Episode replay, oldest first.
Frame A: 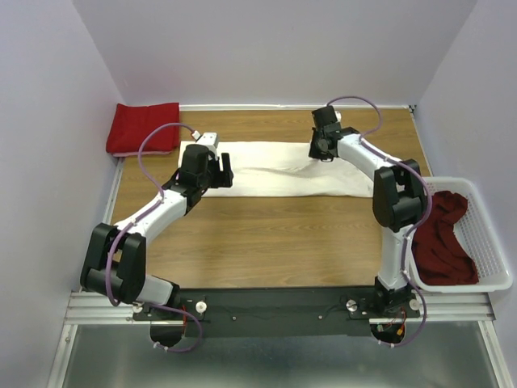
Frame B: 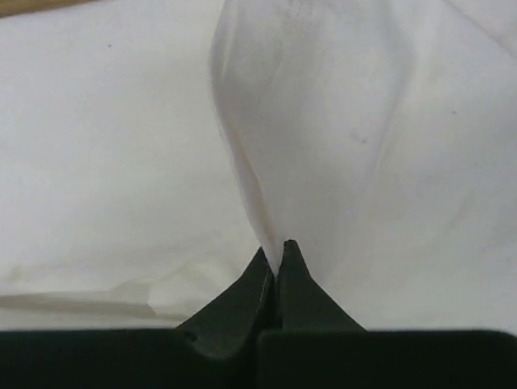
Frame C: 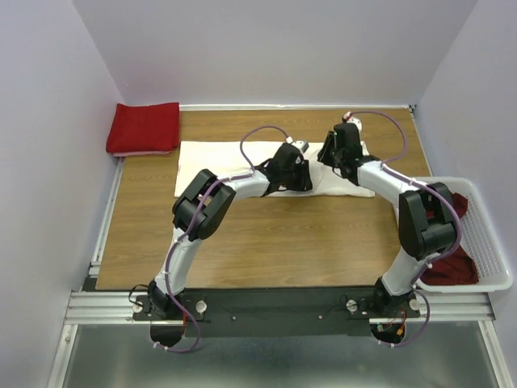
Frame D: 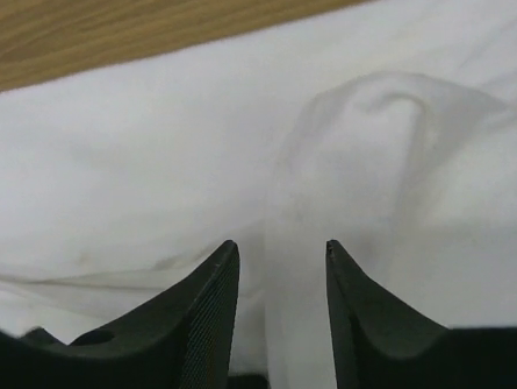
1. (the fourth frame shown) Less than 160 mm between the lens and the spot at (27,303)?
no
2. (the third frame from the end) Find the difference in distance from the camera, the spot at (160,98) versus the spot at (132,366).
165 mm
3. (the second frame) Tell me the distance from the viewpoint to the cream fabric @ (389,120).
167 mm
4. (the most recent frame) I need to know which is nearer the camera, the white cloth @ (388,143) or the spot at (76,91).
the white cloth @ (388,143)
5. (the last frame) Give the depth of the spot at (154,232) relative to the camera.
271 mm
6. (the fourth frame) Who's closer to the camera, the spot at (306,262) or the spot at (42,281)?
the spot at (306,262)
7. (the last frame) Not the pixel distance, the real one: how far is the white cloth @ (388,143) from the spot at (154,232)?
142 mm
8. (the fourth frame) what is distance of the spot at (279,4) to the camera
254 mm
